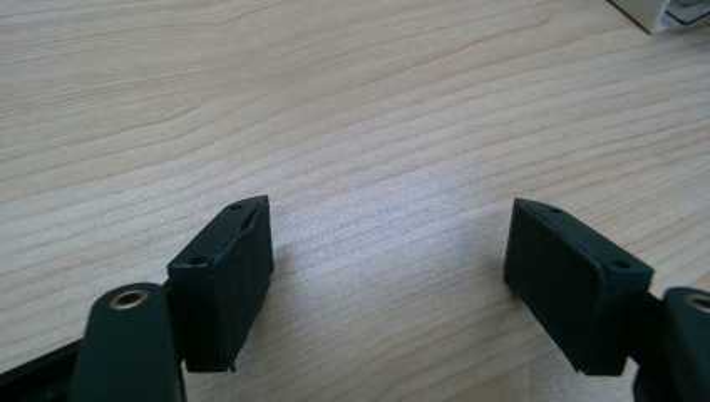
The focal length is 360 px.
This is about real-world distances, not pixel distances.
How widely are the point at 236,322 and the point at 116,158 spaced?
0.293ft

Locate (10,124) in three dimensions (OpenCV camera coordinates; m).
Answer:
(-0.125, -0.028, 0.132)

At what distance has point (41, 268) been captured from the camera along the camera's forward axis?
0.11 meters

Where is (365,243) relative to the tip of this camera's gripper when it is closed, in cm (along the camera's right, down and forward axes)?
(-0.6, 0.5, -0.3)

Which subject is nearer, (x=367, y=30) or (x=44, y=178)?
(x=44, y=178)

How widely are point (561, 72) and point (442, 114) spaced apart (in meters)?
0.06

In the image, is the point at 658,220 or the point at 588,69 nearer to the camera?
the point at 658,220

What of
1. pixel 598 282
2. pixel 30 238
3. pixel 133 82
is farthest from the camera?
pixel 133 82

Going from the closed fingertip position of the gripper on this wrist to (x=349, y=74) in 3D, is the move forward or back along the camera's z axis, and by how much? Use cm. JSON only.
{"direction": "forward", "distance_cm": 3.3}

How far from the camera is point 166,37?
15.6 cm

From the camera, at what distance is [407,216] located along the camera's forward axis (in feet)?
0.38

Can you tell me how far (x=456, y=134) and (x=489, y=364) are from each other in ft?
0.25

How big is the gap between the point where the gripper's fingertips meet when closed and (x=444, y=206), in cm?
2.0

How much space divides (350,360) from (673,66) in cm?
17.5

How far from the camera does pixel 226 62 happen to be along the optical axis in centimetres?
14.9

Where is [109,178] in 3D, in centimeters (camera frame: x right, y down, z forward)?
(-8.2, -0.8, 12.1)

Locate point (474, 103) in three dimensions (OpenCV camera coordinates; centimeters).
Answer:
(4.6, -3.8, 13.9)

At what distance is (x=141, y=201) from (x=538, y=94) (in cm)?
14.9

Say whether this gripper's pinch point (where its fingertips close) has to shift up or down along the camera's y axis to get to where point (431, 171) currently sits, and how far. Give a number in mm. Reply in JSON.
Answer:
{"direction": "up", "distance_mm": 18}

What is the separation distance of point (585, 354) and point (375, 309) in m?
0.05

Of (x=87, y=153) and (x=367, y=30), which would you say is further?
(x=367, y=30)

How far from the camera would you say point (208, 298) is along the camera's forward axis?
0.208 ft

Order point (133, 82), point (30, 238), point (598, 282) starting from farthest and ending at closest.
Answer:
1. point (133, 82)
2. point (30, 238)
3. point (598, 282)

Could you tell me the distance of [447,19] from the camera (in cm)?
16.5

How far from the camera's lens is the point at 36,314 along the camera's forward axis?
99 mm

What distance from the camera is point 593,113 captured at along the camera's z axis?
13.7 centimetres

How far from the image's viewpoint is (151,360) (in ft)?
0.16
